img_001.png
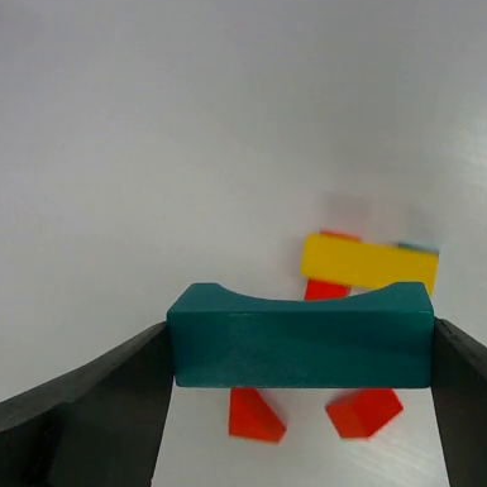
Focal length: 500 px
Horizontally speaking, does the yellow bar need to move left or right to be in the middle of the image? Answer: left
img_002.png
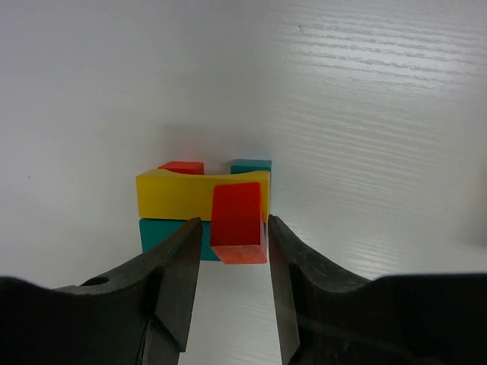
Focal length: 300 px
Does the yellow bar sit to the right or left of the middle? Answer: left
